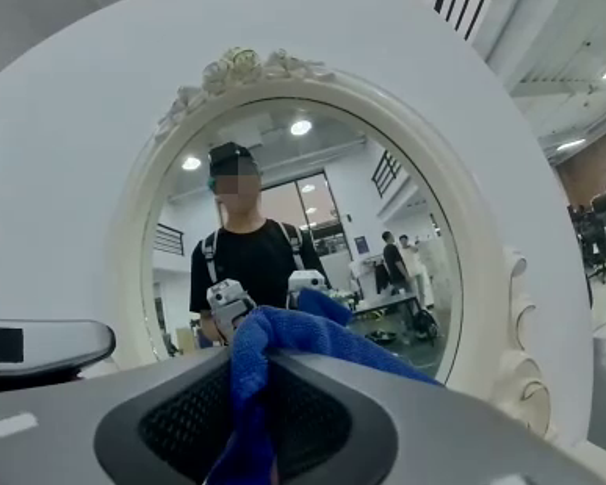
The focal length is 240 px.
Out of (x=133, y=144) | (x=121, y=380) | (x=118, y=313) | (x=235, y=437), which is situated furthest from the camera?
(x=133, y=144)

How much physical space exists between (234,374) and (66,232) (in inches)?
20.40

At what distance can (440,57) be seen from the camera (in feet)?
1.167

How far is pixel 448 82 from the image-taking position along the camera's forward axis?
1.120 ft

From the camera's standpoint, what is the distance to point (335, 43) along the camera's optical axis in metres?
0.363

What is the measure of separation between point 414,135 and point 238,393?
13.26 inches

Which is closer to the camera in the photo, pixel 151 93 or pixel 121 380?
pixel 121 380

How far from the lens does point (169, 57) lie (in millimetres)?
393

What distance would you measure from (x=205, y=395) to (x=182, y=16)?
822 mm

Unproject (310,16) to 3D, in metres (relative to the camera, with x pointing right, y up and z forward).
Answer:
(0.041, 0.480, 0.389)

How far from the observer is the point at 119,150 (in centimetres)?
35.3

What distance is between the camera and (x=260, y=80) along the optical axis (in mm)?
321

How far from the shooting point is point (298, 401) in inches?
3.24

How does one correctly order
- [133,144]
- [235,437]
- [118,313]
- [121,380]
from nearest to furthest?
[121,380], [235,437], [118,313], [133,144]

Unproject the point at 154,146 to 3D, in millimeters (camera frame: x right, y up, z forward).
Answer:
(-237, 157, 316)

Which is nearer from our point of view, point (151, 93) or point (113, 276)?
point (113, 276)

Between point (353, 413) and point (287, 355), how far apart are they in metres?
0.046

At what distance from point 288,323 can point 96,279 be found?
0.412 meters

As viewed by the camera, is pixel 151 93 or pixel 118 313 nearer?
pixel 118 313

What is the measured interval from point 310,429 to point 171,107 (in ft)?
1.433

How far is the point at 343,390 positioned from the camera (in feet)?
0.238

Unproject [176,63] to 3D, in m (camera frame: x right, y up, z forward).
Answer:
(-0.262, 0.396, 0.386)

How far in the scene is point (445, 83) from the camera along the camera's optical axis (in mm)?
340
